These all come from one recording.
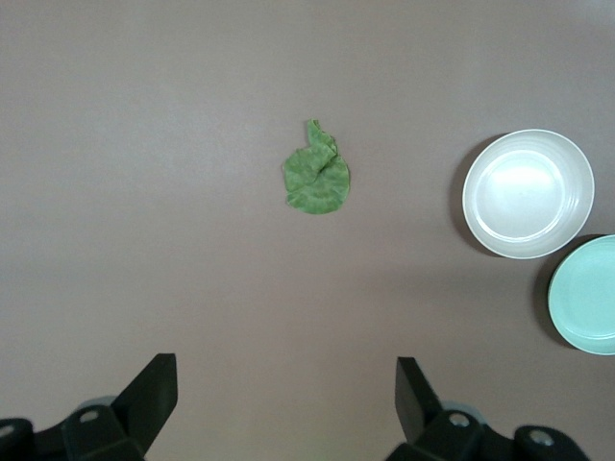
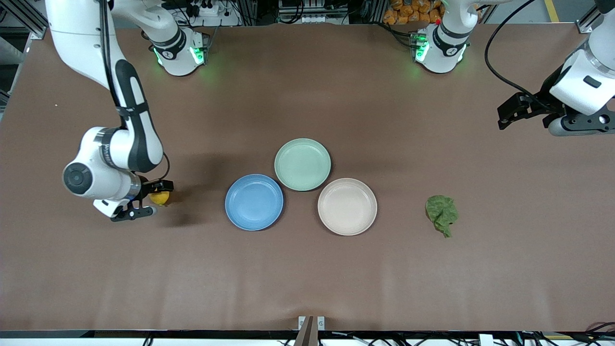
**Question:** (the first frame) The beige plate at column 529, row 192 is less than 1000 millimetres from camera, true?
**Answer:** yes

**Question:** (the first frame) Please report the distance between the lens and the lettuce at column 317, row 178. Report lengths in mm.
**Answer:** 585 millimetres from the camera.

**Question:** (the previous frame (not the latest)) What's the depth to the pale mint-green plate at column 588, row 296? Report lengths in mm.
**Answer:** The camera is 600 millimetres from the pale mint-green plate at column 588, row 296.

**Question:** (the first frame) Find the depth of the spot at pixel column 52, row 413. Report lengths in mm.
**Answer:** Looks like 664 millimetres.

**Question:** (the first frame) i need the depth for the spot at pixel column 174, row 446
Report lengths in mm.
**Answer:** 666 millimetres or so.

